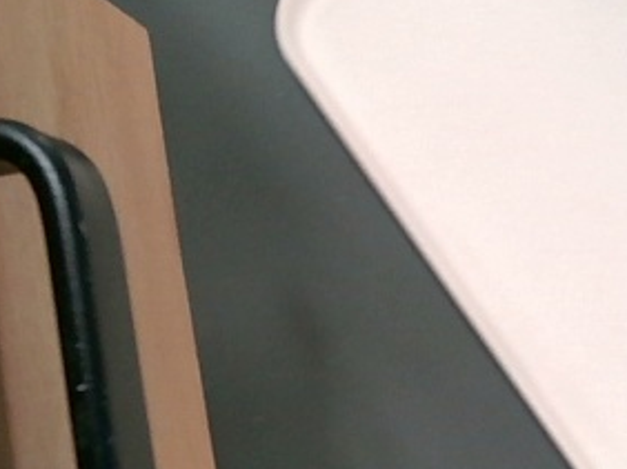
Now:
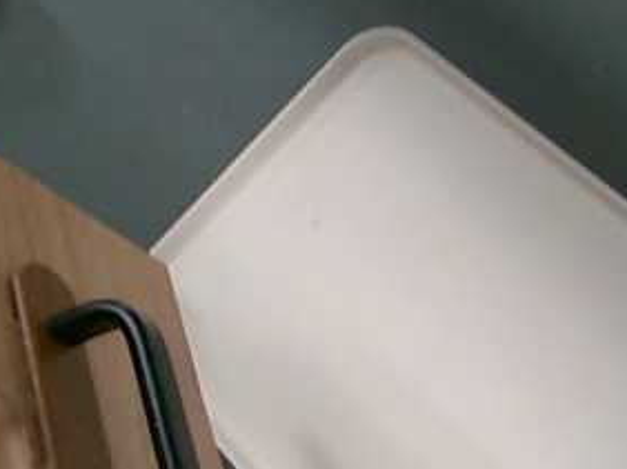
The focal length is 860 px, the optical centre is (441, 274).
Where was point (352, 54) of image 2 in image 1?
out of view
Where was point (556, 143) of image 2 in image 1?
out of view
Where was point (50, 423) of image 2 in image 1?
moved
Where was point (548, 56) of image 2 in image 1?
out of view
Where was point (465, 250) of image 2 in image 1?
out of view
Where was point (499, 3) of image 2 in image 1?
out of view
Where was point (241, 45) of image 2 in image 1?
out of view
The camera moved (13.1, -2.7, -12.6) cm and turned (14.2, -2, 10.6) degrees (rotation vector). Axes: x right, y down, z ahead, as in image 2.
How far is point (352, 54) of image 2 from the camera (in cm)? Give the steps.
In image 1: out of view, so can't triangulate
Depth ~ 56.1 cm
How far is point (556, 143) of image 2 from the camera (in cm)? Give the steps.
In image 1: out of view, so can't triangulate
Depth ~ 51.3 cm
